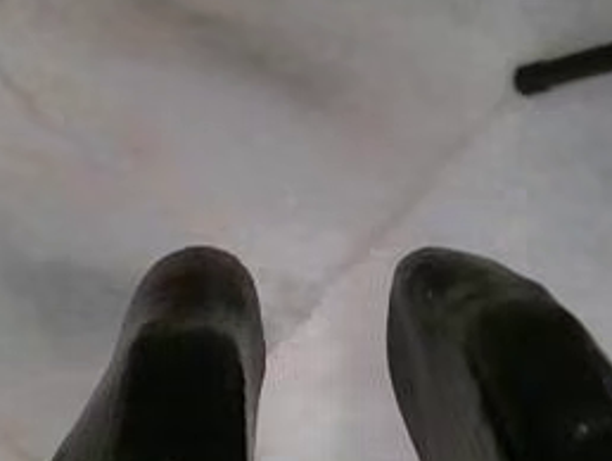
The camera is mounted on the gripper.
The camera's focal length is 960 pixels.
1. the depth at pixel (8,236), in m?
It's 0.68 metres away.
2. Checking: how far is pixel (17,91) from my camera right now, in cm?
70 centimetres, roughly.
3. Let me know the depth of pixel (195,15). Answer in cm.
That's 72 centimetres.
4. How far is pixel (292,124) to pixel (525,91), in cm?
approx 18 centimetres
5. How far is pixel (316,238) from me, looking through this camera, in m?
Somewhere near 0.71 metres.
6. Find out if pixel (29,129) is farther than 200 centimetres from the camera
No.
